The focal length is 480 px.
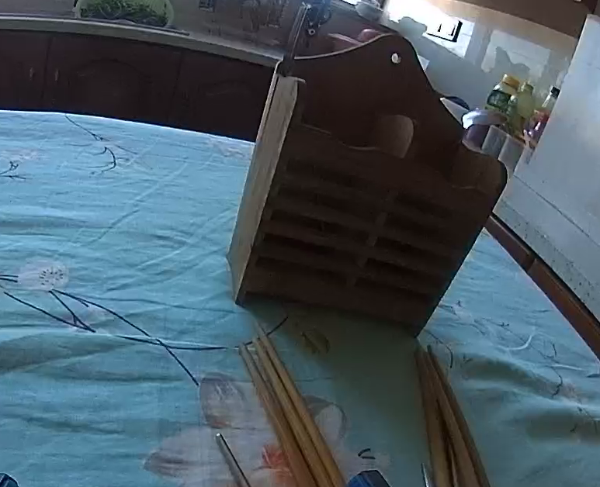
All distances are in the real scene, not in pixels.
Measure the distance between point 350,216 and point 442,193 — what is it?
0.060 meters

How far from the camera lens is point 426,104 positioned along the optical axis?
0.317 m

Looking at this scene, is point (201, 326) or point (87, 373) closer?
point (87, 373)

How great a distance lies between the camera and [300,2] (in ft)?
5.195

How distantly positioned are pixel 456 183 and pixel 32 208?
29.4 cm

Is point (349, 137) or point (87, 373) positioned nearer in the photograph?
point (87, 373)

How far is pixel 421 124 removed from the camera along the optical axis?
0.319 metres

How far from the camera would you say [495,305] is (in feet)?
1.474

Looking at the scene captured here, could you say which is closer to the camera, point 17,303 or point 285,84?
point 17,303

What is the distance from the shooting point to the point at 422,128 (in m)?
0.320

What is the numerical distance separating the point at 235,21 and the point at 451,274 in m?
1.495

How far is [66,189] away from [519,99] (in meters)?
1.270

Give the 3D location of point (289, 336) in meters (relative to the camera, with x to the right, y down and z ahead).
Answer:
(-0.006, 0.055, 0.278)

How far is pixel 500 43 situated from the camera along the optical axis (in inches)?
54.61

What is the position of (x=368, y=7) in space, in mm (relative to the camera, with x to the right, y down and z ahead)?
(343, -1026, 1882)

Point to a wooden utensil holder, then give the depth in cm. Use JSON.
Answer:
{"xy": [362, 205], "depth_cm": 27.7}

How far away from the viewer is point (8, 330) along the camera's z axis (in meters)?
0.197

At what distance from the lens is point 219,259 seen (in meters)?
0.326
